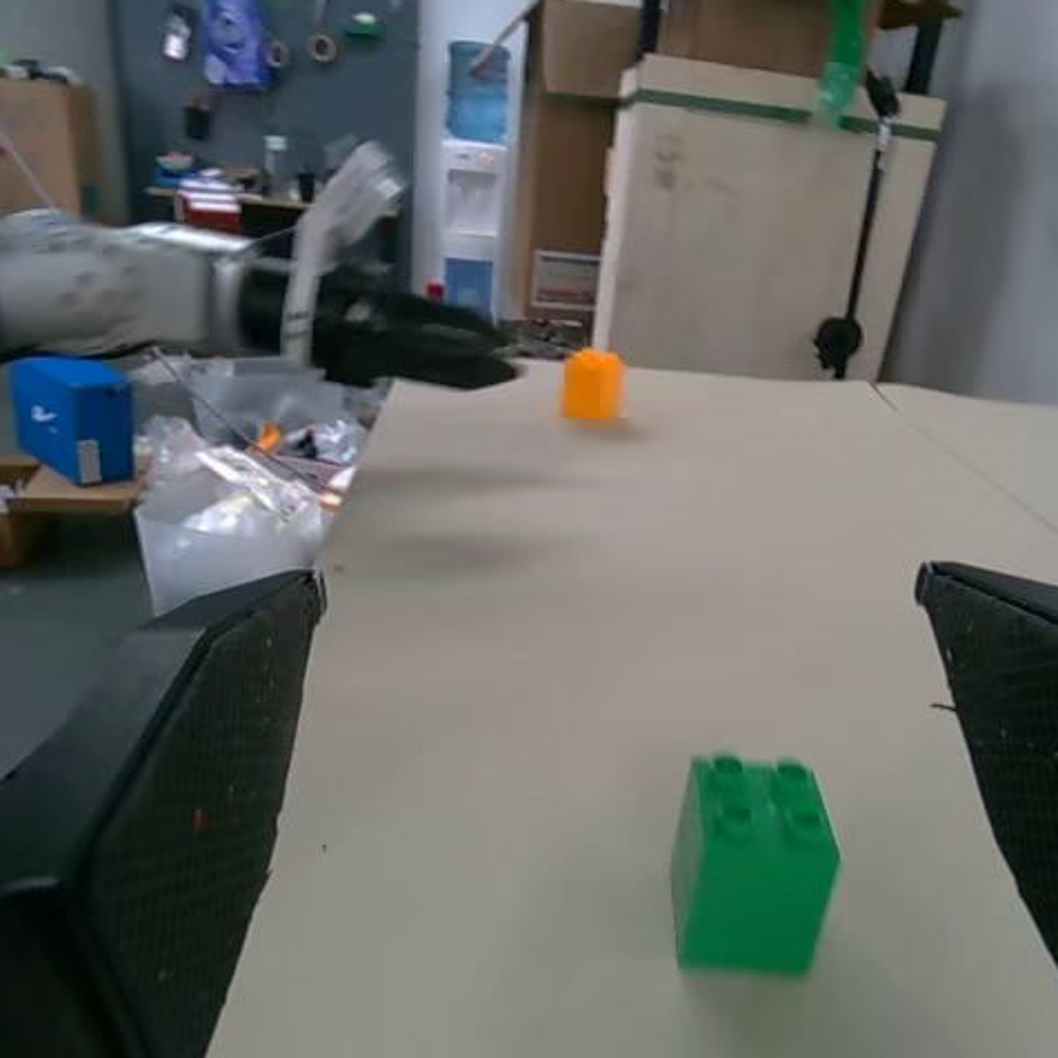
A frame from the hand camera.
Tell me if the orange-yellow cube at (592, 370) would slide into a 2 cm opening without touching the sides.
No.
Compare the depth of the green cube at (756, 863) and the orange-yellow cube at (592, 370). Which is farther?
The orange-yellow cube.
